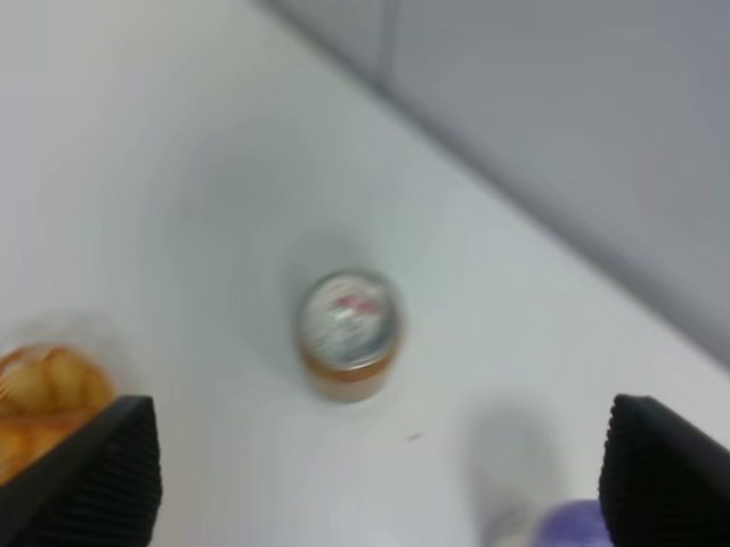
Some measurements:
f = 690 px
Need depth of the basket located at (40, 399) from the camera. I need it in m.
0.442 m
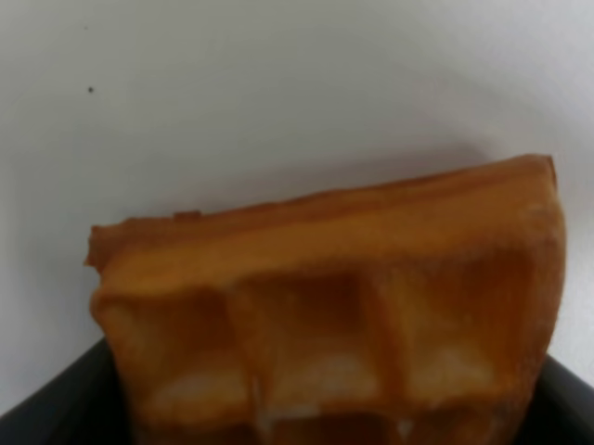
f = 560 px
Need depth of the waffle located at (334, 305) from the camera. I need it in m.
0.088 m
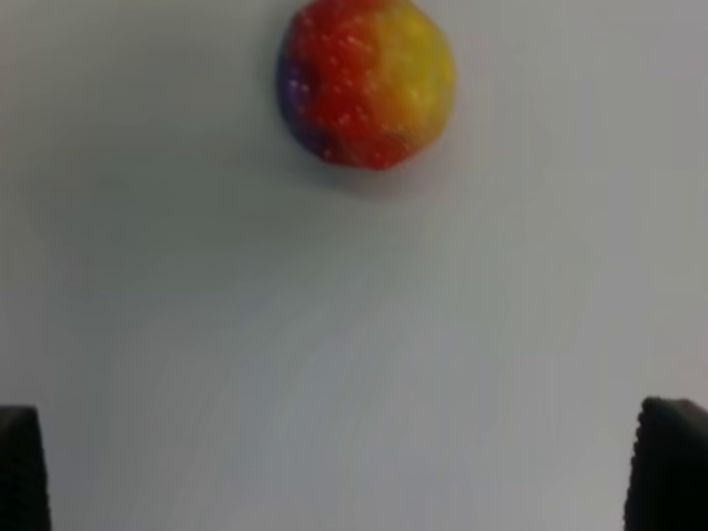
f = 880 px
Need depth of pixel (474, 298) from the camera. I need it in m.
0.337 m
